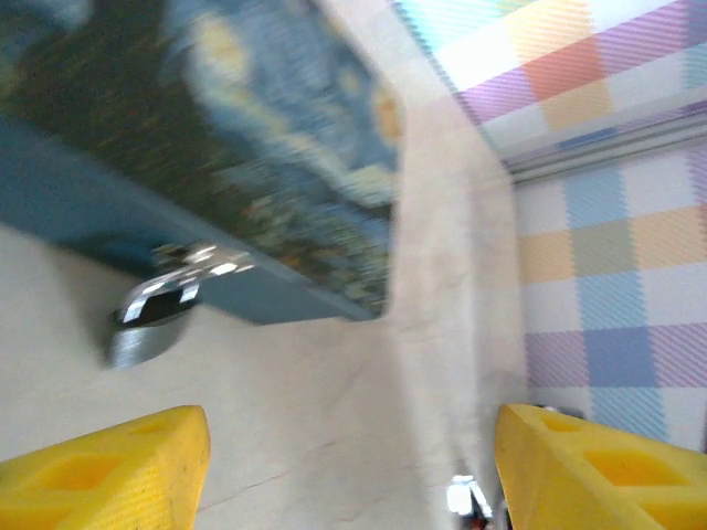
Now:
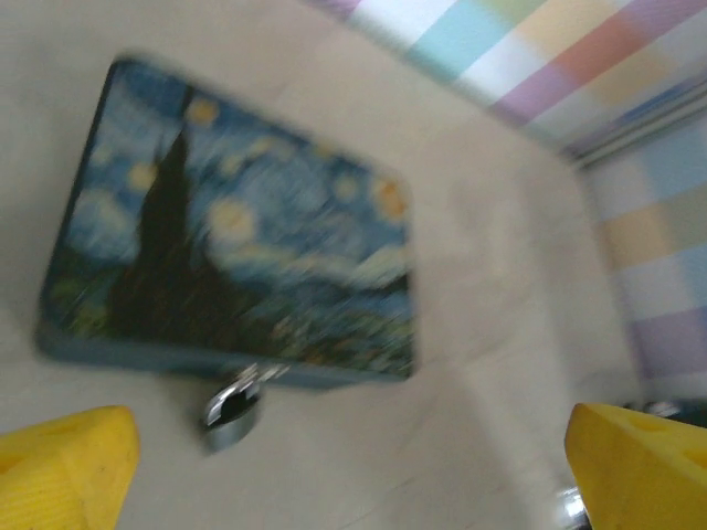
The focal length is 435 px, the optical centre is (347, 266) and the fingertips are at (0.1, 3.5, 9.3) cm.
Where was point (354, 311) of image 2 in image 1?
[338, 221]
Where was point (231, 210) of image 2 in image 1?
[224, 36]
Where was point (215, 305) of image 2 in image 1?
[184, 144]
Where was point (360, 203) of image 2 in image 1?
[360, 107]
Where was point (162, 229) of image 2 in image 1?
[130, 6]
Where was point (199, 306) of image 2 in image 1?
[163, 134]
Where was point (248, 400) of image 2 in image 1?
[182, 303]
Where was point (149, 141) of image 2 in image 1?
out of view
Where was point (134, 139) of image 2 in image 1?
out of view
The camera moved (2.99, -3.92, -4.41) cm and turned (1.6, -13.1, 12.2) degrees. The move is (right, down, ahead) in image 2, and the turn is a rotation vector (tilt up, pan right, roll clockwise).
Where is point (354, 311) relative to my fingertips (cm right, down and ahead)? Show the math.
Same point in image 1: (338, 221)
Lens distortion: small
Without the rotation = (338, 221) rotated by (-1.6, 13.1, -12.2) degrees = (430, 225)
Shift in y = 225 - 311 = -86 px
Pixels from centre = 225 - 266 = -41 px
Depth = (focal length × move down - pixels from centre × move ahead) / shift = (435 × (-3.92) - (-41) × (-4.41)) / (-86) = (-1705.2 - 180.81) / (-86) = -1886.01 / (-86) = 21.9 cm
Right of the camera = (x - centre x) × depth / focal length = (354 - 347) × 21.9 / 435 = 0.4 cm
Down from the camera = (y - centre y) × depth / focal length = (311 - 266) × 21.9 / 435 = 2.3 cm
Offset = (right, down, depth) - fingertips = (0.4, 2.3, 21.9) - (0.1, 3.5, 9.3) = (0.3, -1.2, 12.6) cm
If I closed now, would that point be between the fingertips? no
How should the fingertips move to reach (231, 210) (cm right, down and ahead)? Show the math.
Same point in image 1: (224, 36)
Lens distortion: small
Without the rotation = (224, 36) rotated by (-1.6, 13.1, -12.2) degrees = (286, 81)
Shift in y = 81 - 210 = -129 px
Pixels from centre = 81 - 266 = -185 px
Depth = (focal length × move down - pixels from centre × move ahead) / shift = (435 × (-3.92) - (-185) × (-4.41)) / (-129) = (-1705.2 - 815.85) / (-129) = -2521.05 / (-129) = 19.5 cm
Right of the camera = (x - centre x) × depth / focal length = (231 - 347) × 19.5 / 435 = -5.2 cm
Down from the camera = (y - centre y) × depth / focal length = (210 - 266) × 19.5 / 435 = -2.5 cm
Offset = (right, down, depth) - fingertips = (-5.2, -2.5, 19.5) - (0.1, 3.5, 9.3) = (-5.3, -6.0, 10.2) cm
If I closed now, would that point be between the fingertips? no
